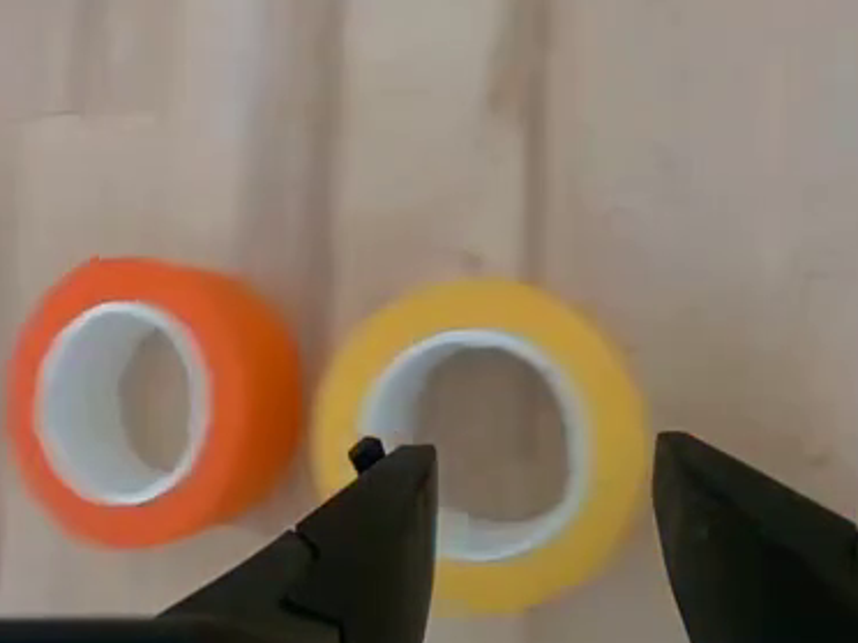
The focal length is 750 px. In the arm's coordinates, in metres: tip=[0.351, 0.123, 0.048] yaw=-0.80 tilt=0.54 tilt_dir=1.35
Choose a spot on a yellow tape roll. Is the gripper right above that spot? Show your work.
Yellow tape roll: pixel (480, 445)
Where the gripper would land: (570, 454)
Offset right in the image ≈ -0.024 m
Offset up in the image ≈ 0.000 m
Image right, in the arm's axes = (cos(yaw), sin(yaw)) = (cos(-0.80), sin(-0.80)) = (0.697, -0.717)
Image up, in the arm's axes = (-sin(yaw), cos(yaw)) = (0.717, 0.697)
Move = offset right × image right + offset up × image up = -0.024 × (0.697, -0.717) + 0.000 × (0.717, 0.697) = (-0.017, 0.017) m
Target = tip + move = (0.351, 0.123) + (-0.017, 0.017) = (0.334, 0.140) m
Length of the move = √((-0.017)² + 0.017²) = 0.024 m
Lined up (within 0.02 m)? 0.024 ≥ 0.02, so no
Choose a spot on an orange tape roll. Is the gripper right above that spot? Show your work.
Orange tape roll: pixel (155, 399)
Where the gripper would land: (570, 454)
Offset right in the image ≈ -0.105 m
Offset up in the image ≈ 0.010 m
Image right, in the arm's axes = (cos(yaw), sin(yaw)) = (cos(-0.80), sin(-0.80)) = (0.697, -0.717)
Image up, in the arm's axes = (-sin(yaw), cos(yaw)) = (0.717, 0.697)
Move = offset right × image right + offset up × image up = -0.105 × (0.697, -0.717) + 0.010 × (0.717, 0.697) = (-0.066, 0.082) m
Target = tip + move = (0.351, 0.123) + (-0.066, 0.082) = (0.285, 0.205) m
Length of the move = √((-0.066)² + 0.082²) = 0.105 m
Lined up (within 0.02 m)? 0.105 ≥ 0.02, so no
